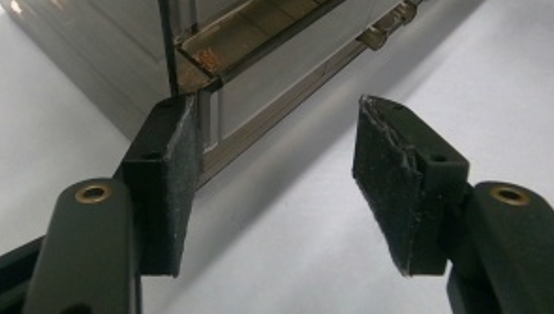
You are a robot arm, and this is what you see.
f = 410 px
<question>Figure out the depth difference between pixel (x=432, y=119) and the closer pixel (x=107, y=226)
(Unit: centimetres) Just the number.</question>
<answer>12.2</answer>
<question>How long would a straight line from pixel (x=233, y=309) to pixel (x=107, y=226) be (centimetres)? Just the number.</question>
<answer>8.1</answer>
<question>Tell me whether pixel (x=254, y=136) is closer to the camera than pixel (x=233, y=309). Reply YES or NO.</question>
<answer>NO</answer>
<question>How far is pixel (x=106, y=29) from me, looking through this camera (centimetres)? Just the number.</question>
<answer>10.3</answer>
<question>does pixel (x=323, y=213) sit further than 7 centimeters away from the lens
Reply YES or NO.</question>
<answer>YES</answer>
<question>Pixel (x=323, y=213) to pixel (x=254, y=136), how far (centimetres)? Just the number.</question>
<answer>4.0</answer>
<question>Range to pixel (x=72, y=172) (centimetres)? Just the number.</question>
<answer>14.9</answer>
